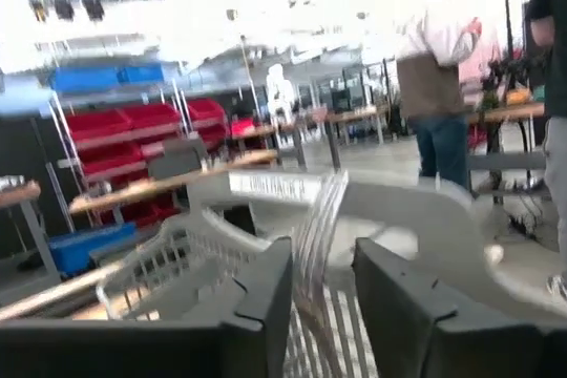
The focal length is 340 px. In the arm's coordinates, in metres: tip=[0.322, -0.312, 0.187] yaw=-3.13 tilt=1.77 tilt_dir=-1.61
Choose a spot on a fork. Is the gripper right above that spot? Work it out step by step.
Fork: pixel (316, 236)
Going straight down, the gripper lands at: (325, 250)
Offset right in the picture: about -0.002 m
Offset up in the picture: about 0.006 m
Picture right, in the arm's axes = (cos(yaw), sin(yaw)) = (cos(-3.13), sin(-3.13)) = (-1.000, -0.012)
Picture up, in the arm's axes = (-sin(yaw), cos(yaw)) = (0.012, -1.000)
Move = offset right * picture right + offset up * picture up = -0.002 * (-1.000, -0.012) + 0.006 * (0.012, -1.000) = (0.002, -0.006) m
Target = tip + move = (0.322, -0.312) + (0.002, -0.006) = (0.324, -0.318) m
Distance to move = sqrt(0.002^2 + (-0.006)^2) = 0.006 m
Lined up (within 0.02 m)? 0.006 < 0.02, so yes
